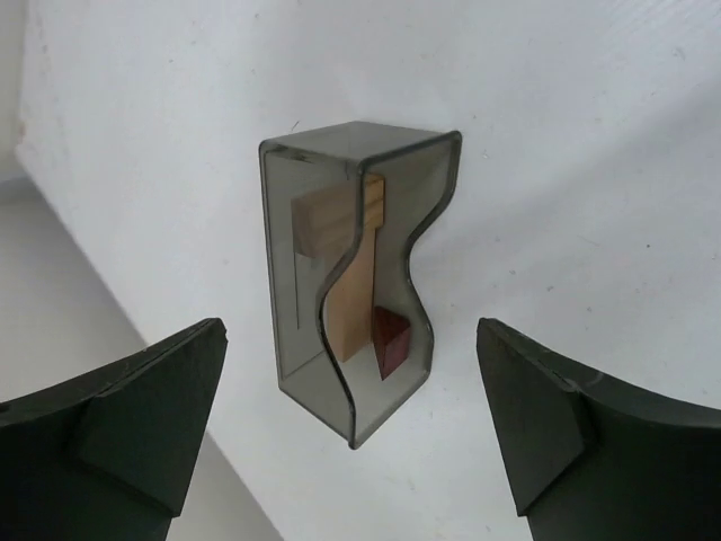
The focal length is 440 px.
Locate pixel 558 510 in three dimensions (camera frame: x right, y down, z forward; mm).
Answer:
(38, 46, 85)

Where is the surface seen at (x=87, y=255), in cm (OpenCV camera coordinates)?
(-34.5, -2.7, 54.6)

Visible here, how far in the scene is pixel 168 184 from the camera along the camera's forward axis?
1.238ft

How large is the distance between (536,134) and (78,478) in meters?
0.199

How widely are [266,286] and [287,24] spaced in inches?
7.48

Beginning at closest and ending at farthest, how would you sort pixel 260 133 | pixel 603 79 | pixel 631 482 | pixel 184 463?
pixel 631 482
pixel 184 463
pixel 603 79
pixel 260 133

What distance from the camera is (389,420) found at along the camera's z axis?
0.336m

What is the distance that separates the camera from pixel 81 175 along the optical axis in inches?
18.32

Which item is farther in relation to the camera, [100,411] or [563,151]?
[563,151]

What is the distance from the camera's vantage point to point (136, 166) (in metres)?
0.395

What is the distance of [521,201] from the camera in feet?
0.689

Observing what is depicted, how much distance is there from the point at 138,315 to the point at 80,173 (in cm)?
17.2

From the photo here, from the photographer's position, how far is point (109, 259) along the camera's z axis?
51.2 cm

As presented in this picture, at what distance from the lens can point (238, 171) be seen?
1.044 feet

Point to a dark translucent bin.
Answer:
(295,293)

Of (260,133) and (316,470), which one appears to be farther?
(316,470)

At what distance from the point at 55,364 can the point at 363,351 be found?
0.474m

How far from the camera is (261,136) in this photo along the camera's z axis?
0.291 meters
